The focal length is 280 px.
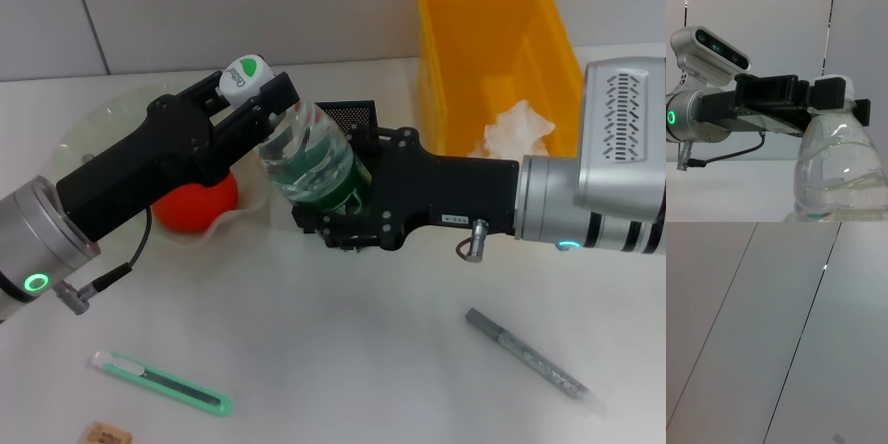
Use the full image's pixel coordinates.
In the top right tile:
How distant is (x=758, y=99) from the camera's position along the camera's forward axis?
145 mm

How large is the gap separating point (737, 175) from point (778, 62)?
0.33 meters

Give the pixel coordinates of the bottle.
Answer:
(842, 175)

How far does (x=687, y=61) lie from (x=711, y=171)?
1.549ft

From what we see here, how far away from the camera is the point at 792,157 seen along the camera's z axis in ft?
2.85

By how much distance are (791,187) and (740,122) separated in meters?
0.50

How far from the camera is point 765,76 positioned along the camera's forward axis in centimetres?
79.0

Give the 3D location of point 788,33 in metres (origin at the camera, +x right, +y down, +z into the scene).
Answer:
(0.033, -0.216, 0.788)

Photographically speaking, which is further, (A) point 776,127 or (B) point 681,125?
(B) point 681,125

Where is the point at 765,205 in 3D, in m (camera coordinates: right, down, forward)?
(-0.022, 0.186, 0.553)

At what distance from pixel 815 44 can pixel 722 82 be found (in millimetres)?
569

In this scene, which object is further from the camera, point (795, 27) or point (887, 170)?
point (795, 27)

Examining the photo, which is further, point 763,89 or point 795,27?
point 795,27

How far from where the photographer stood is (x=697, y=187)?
0.60 meters

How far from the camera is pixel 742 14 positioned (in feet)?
2.42

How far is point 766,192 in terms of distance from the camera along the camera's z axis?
612 millimetres

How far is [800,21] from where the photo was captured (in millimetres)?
792

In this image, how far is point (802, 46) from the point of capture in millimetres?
808
